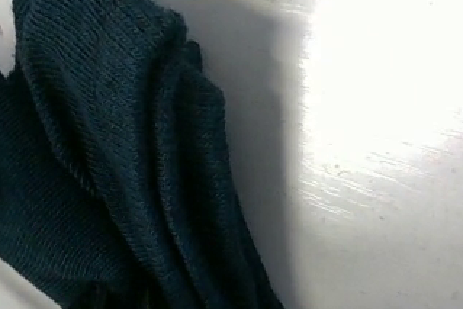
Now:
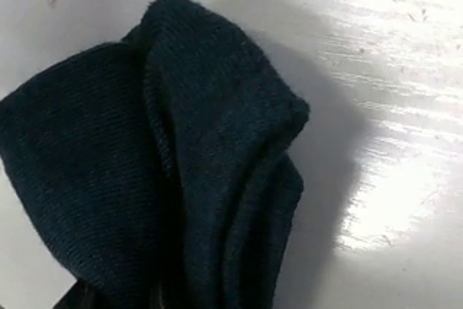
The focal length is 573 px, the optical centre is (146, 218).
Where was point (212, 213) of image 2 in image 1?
moved
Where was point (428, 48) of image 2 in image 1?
[349, 210]
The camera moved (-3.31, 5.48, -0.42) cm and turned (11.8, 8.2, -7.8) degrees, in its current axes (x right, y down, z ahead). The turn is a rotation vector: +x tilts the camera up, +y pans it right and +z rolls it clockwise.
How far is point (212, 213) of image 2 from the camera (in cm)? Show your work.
Match in image 1: it moved, so can't triangulate
Estimated depth ≈ 11.8 cm
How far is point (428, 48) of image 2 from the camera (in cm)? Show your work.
Match in image 1: (349, 210)
Lens distortion: small
With the camera's turn undone = (349, 210) rotated by (-11.8, -8.2, 7.8) degrees = (255, 349)
Parallax in y = 349 − 48 = 301 px
Pixels from centre = 349 − 218 = 131 px
Depth = (focal length × move down − pixels from centre × move ahead) ÷ parallax = (573 × 5.48 − 131 × (-0.42)) ÷ 301 = (3140.04 − (-55.02)) ÷ 301 = 3195.06 ÷ 301 = 10.6 cm
